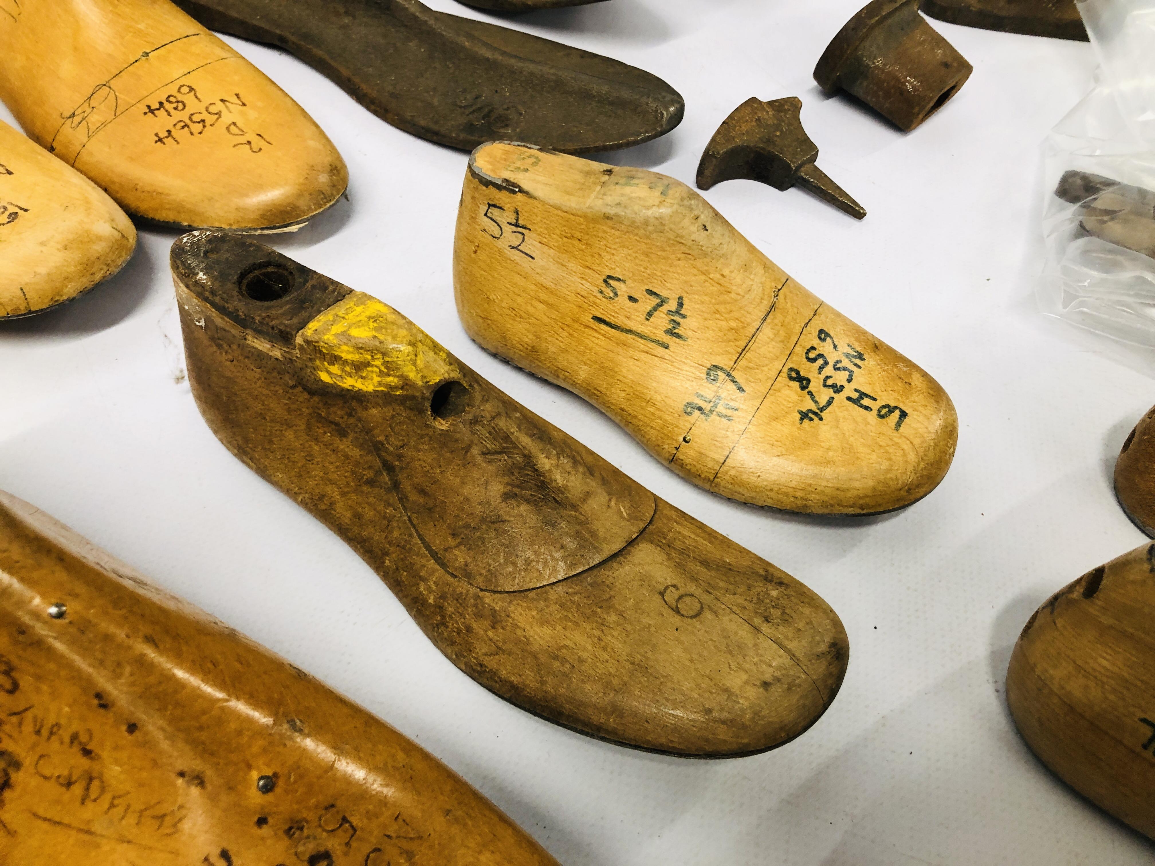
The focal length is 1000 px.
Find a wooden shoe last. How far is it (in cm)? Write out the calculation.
Pixel: (500, 519)
Opposite edges: (172, 265), (801, 731)
Apparent span = sqrt((801 - 172)^2 + (731 - 265)^2) = 783 px
Actual span ≈ 25.0 cm
Depth = focal length * actual span / apparent span = 1000 * 25.0 / 783 = 31.9 cm
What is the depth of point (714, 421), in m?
0.370
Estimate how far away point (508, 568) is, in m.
0.319
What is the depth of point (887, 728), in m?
0.341
